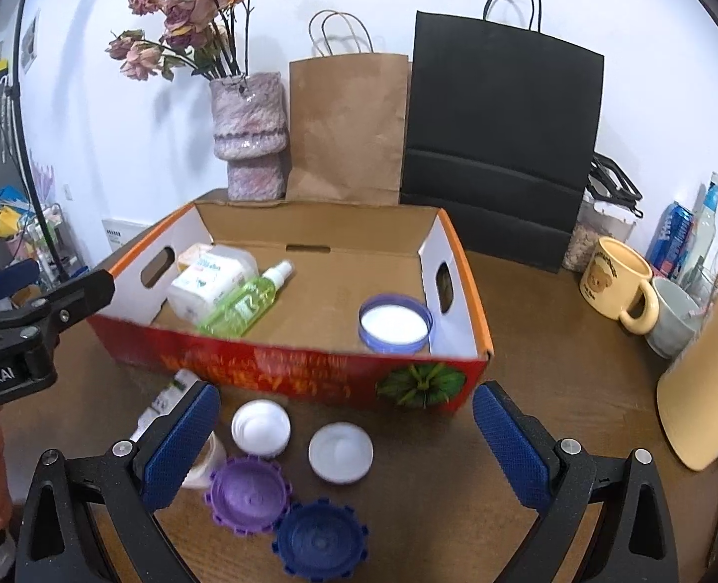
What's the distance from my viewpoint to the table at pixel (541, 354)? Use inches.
10.2 inches.

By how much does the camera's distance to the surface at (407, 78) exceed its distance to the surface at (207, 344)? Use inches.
7.1 inches.

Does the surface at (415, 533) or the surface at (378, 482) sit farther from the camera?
The surface at (378, 482).

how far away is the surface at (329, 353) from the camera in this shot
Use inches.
6.7 inches.

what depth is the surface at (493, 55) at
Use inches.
10.2 inches.

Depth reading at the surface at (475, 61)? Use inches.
10.7 inches.

